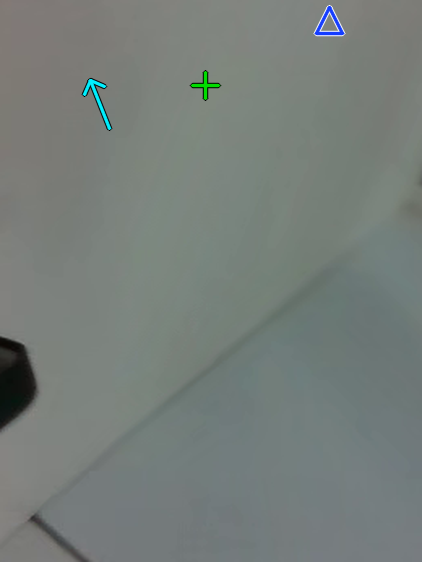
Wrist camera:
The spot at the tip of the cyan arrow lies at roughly 330 mm from the camera.
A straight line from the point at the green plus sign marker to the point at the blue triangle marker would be 87 mm long.
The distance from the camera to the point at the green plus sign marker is 390 mm.
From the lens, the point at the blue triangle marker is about 442 mm away.
